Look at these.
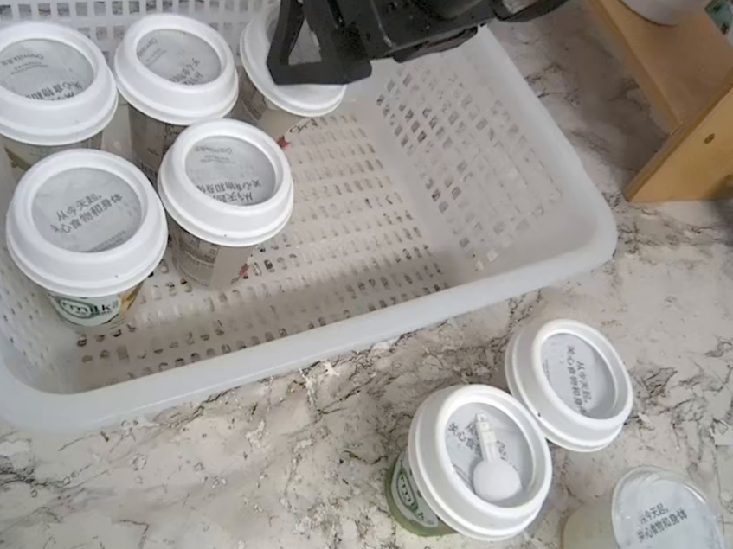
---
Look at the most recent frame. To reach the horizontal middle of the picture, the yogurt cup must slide right.
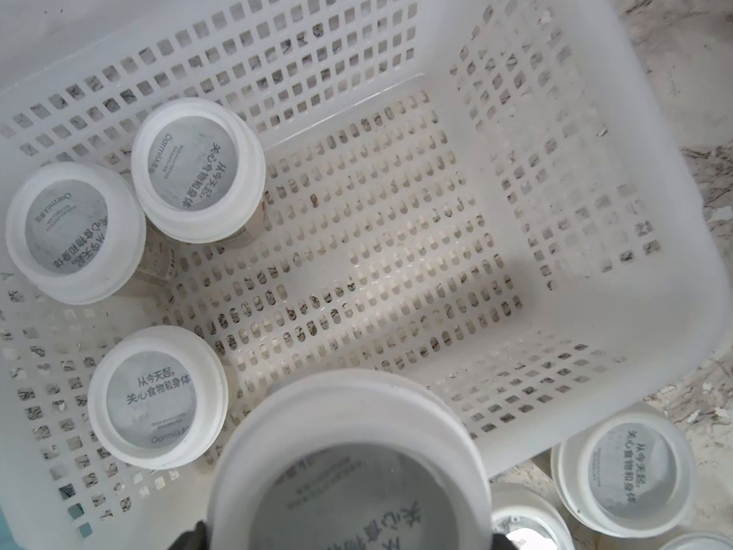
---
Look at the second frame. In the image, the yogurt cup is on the left.
